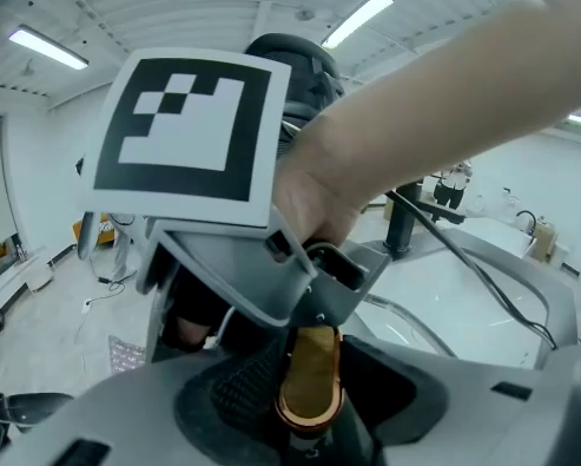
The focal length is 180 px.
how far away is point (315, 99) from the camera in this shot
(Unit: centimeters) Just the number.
31.0
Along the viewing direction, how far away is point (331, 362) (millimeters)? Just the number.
66
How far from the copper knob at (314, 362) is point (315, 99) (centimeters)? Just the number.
40.6
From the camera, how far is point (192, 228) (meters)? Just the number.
0.058
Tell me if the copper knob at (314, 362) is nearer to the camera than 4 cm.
No.
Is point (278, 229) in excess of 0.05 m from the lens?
Yes.
